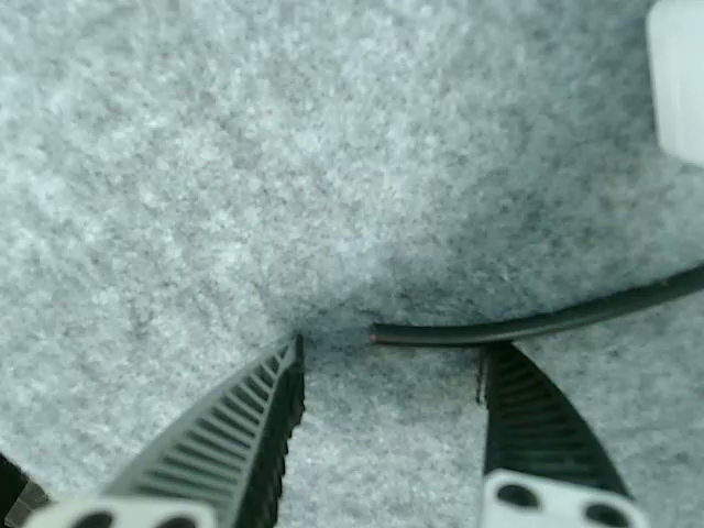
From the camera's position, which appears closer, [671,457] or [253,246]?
[253,246]

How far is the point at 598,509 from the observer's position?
71 millimetres

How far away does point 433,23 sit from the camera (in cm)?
12.0

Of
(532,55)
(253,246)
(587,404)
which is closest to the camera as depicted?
(532,55)

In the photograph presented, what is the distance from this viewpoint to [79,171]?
137mm

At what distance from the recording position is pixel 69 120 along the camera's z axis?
13.1 cm

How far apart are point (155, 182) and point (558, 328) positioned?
12.3 centimetres

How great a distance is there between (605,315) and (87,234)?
15.3 cm

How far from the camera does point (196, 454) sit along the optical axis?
87 mm

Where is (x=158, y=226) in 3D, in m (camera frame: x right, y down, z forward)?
(-0.055, -0.011, 0.143)

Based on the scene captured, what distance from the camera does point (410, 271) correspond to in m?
0.150

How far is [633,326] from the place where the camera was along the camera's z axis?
16.3 centimetres

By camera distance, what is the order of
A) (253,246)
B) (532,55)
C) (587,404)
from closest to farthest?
(532,55), (253,246), (587,404)

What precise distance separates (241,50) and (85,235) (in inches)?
2.76

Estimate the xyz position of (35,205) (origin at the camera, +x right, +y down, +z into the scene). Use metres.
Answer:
(-0.089, -0.017, 0.141)

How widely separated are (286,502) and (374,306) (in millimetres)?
94

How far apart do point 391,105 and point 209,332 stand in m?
0.089

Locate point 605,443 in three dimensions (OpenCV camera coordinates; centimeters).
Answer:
(9.6, 6.7, 18.6)

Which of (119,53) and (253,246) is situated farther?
(253,246)

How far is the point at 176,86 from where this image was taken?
127 mm

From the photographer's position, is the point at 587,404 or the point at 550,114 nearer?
the point at 550,114

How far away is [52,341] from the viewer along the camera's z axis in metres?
0.159
